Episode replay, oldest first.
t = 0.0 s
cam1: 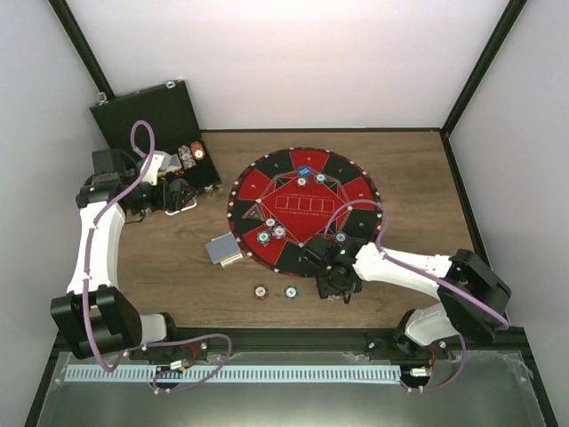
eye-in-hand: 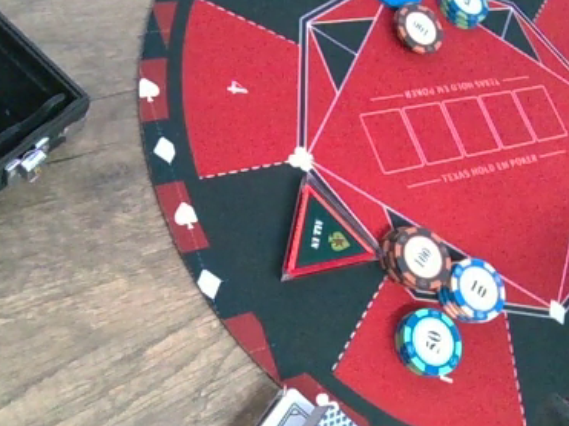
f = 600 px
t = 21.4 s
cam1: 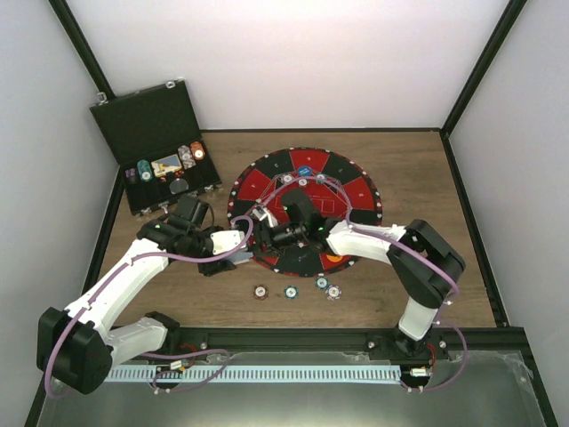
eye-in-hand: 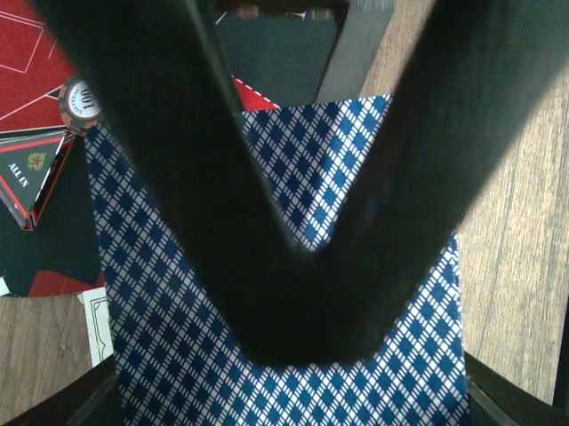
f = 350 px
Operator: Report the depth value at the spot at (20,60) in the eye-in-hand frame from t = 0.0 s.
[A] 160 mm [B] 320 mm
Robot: B
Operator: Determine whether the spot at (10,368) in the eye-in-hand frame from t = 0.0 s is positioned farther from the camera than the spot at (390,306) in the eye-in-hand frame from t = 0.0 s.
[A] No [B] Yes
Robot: A
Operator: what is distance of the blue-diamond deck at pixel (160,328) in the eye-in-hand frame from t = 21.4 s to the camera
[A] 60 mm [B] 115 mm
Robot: A
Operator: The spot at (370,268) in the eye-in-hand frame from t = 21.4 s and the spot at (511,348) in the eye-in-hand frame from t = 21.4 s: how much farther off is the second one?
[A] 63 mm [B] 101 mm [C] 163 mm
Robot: C
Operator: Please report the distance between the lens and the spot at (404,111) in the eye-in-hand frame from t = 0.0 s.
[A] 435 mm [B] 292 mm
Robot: A
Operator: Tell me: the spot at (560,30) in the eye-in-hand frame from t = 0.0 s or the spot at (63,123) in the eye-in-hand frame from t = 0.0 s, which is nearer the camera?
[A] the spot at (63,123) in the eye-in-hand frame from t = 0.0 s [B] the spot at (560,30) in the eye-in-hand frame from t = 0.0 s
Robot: A
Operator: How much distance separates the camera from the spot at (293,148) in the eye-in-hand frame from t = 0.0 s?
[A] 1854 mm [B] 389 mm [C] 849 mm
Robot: B
